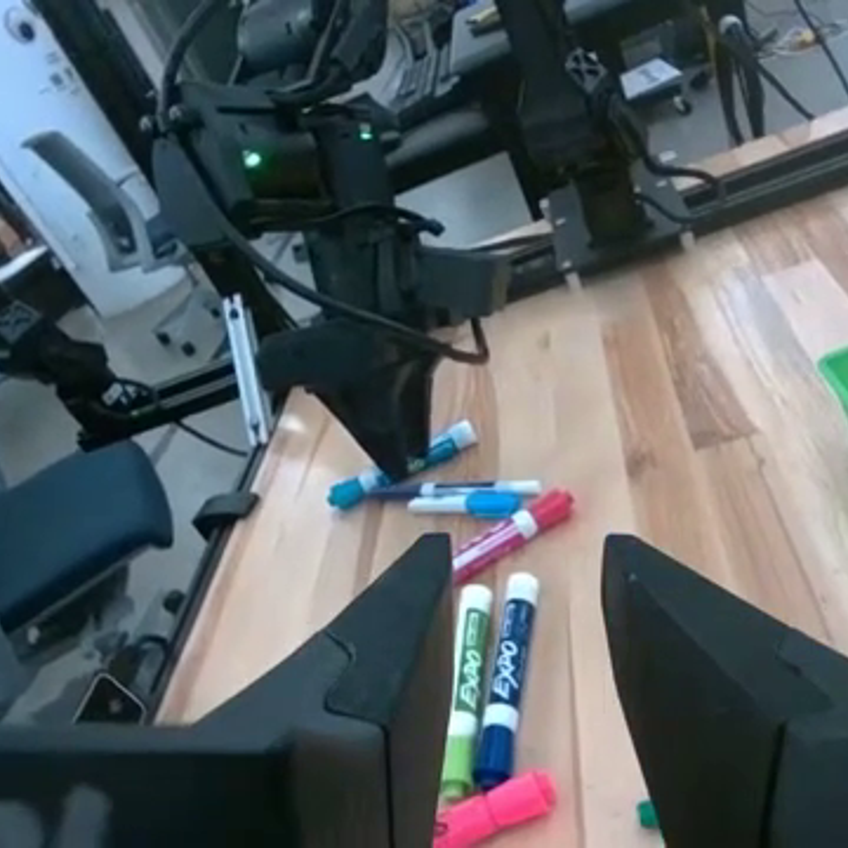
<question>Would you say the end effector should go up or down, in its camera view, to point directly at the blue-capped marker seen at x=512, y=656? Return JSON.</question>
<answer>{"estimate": "down"}</answer>
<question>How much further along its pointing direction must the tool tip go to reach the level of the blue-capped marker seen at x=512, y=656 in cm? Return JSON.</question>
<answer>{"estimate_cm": 22.6}</answer>
